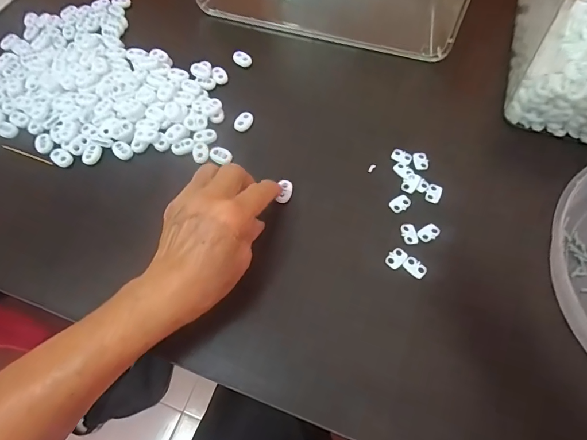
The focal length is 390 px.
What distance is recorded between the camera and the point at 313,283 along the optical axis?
607mm

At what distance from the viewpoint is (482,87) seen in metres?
0.439

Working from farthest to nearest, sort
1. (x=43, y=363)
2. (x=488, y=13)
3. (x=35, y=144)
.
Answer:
(x=488, y=13) > (x=35, y=144) > (x=43, y=363)

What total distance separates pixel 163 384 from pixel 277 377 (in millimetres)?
518

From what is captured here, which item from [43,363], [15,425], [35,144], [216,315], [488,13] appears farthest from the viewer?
[216,315]

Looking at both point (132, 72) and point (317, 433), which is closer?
point (132, 72)

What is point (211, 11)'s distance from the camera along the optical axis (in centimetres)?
46.5

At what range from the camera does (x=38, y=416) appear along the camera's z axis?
22.2 centimetres

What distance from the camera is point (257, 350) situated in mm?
591

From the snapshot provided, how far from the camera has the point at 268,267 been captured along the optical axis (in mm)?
594

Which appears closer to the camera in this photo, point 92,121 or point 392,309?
point 92,121

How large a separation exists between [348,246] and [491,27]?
13.17 inches

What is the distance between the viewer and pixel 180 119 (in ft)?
1.249

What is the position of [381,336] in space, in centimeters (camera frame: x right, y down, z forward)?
(13.3, 17.7, 58.9)

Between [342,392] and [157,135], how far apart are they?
17.87 inches

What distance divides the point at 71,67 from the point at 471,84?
0.439 metres

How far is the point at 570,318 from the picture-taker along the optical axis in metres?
0.297

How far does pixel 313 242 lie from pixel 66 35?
1.359 feet

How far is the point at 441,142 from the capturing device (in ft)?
1.600

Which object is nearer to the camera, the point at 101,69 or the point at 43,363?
the point at 43,363

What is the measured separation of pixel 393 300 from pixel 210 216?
40.9 cm

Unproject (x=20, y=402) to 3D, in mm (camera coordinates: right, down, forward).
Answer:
(-156, 105, 222)

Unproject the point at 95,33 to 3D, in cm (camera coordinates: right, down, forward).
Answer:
(-22.7, -21.4, 44.3)
